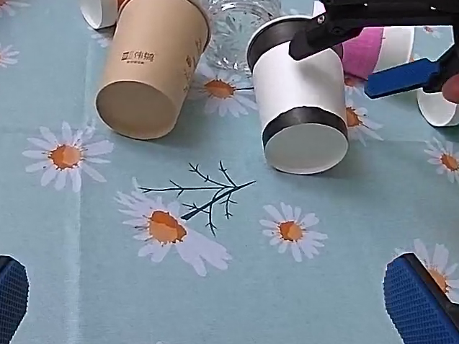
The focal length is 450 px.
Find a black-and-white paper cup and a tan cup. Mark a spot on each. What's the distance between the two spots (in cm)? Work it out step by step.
Black-and-white paper cup: at (300, 98), depth ~ 26.9 cm
Tan cup: at (156, 49), depth ~ 26.6 cm
Gap in the image plane ~ 9.3 cm
Depth gap = 26.9 - 26.6 = 0.3 cm
Straight-line distance = sqrt(gap in the image plane**2 + depth gap**2) = sqrt(9.3**2 + 0.3**2) = 9.3 cm
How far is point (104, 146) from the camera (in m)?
0.28
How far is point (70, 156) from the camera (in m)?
0.27
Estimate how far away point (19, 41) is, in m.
0.33
